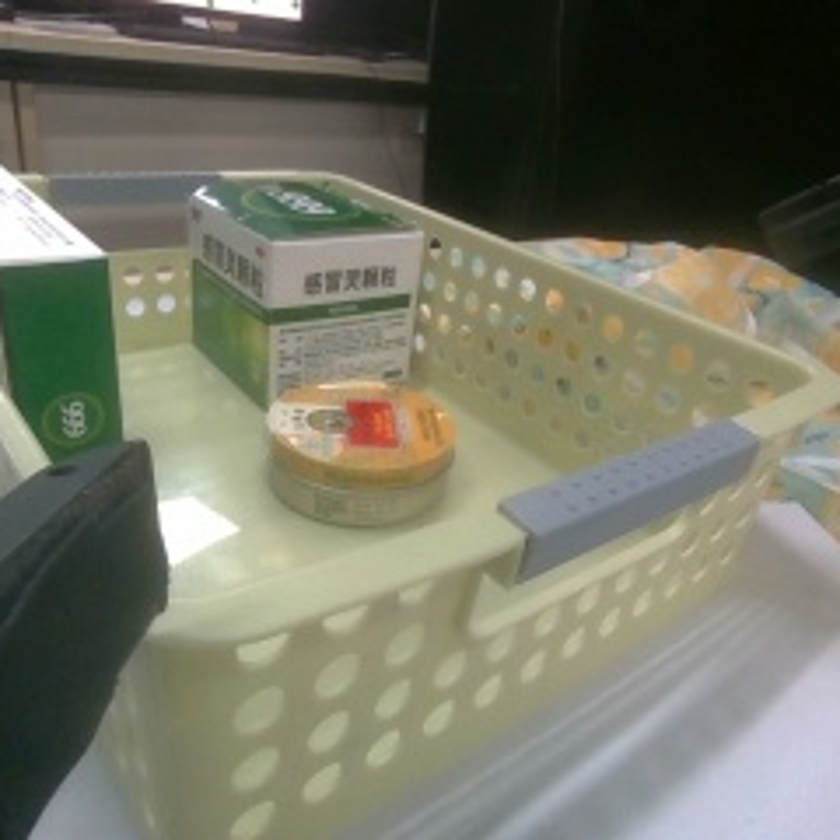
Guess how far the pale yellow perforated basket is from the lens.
~287mm
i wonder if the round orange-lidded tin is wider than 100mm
Nope
